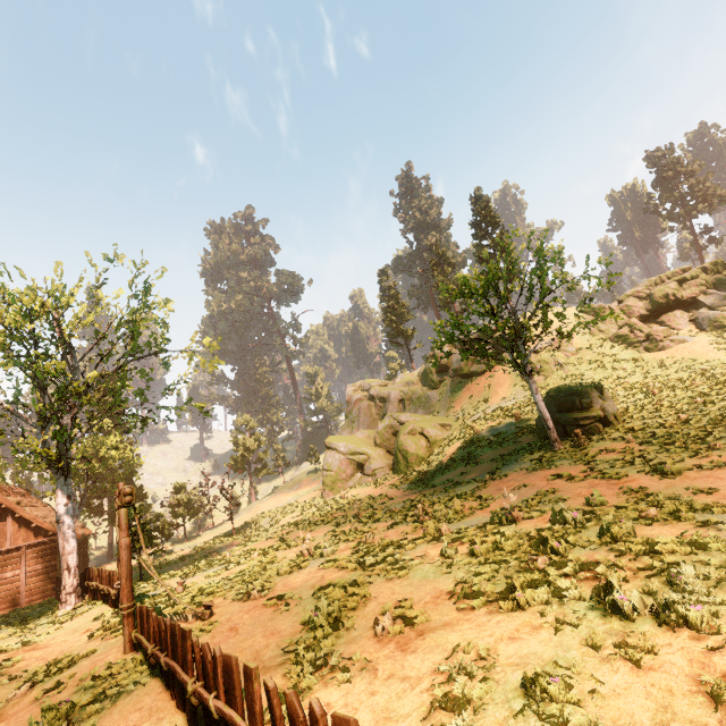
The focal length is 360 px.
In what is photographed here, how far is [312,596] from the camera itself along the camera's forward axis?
891cm

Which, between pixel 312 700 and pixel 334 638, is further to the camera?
pixel 334 638

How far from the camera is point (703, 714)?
3436mm

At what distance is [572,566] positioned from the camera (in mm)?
6621

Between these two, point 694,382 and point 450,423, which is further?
point 450,423

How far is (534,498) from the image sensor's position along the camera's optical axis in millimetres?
11828

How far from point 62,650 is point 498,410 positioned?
88.5ft

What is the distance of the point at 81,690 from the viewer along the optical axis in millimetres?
7422

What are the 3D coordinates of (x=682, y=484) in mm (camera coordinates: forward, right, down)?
(10156, 8934, 3412)

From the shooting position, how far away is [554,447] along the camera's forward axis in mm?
16531

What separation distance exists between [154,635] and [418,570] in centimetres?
570

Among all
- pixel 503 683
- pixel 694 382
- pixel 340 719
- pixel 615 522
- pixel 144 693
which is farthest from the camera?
pixel 694 382

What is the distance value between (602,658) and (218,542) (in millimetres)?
29593

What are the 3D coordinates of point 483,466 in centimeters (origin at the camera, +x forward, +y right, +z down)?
(1917, 638, 548)

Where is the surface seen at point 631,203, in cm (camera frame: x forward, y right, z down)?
(7881, 5825, -3460)

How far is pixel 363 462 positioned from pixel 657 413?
2099cm

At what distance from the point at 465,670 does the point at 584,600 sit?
2.31 metres

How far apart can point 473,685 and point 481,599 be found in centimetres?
205

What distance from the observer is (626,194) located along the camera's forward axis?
79.3m

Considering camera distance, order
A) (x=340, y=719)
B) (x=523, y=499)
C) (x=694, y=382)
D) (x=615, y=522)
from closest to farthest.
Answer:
(x=340, y=719) < (x=615, y=522) < (x=523, y=499) < (x=694, y=382)

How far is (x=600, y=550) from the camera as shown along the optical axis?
7.09m

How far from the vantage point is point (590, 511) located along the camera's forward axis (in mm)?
9383
